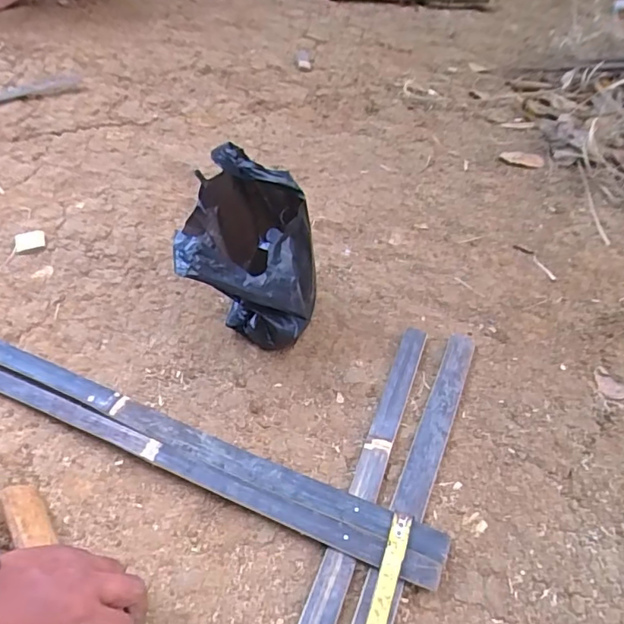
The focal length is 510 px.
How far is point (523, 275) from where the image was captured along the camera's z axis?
2.420 ft

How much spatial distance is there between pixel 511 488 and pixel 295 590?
0.24 meters

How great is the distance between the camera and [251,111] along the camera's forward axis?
3.672 feet

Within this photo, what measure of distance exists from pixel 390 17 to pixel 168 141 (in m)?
1.00

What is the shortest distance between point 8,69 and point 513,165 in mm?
1171

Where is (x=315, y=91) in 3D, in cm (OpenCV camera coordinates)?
(0.8, -50.6, 118.1)

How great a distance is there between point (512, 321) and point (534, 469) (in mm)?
212

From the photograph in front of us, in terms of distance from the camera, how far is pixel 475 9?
5.135ft

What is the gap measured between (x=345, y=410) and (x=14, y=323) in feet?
1.46

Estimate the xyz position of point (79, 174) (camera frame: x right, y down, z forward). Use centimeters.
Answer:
(-42.0, -24.8, 92.9)

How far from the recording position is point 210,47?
1513 millimetres

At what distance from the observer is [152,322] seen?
67.5 cm

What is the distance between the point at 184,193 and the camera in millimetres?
888

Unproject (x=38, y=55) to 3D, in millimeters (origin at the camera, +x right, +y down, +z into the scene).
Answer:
(-688, -646, 1293)

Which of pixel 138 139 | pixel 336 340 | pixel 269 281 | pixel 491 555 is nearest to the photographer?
pixel 491 555

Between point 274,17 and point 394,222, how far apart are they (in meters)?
1.14

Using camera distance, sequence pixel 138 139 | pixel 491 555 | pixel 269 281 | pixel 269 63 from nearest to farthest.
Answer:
1. pixel 491 555
2. pixel 269 281
3. pixel 138 139
4. pixel 269 63

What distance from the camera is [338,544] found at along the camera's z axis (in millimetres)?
473

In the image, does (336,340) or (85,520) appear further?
(336,340)

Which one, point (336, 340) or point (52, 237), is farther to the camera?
point (52, 237)

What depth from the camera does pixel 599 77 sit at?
3.766 ft

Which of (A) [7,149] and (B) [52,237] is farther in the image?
(A) [7,149]

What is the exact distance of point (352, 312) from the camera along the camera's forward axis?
2.278 feet
